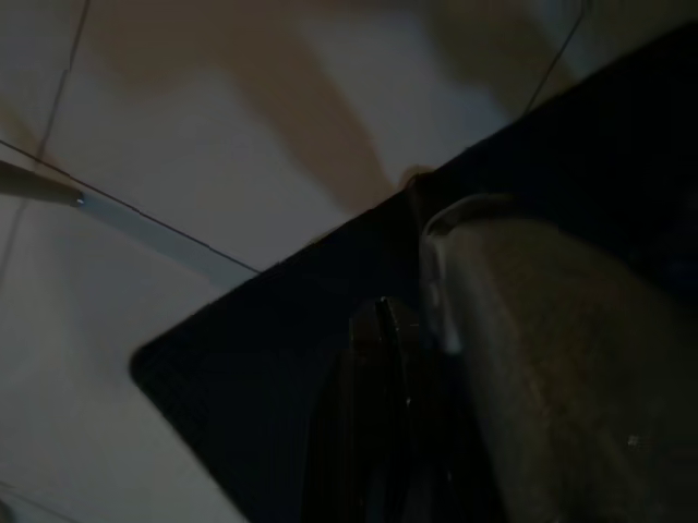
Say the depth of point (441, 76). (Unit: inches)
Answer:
21.9 inches.
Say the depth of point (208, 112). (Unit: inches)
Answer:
22.6 inches.
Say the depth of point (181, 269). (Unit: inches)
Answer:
24.5 inches.
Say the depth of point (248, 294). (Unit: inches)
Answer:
24.6 inches.
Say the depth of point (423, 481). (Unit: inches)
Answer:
2.6 inches.
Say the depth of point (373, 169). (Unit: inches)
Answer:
23.0 inches.
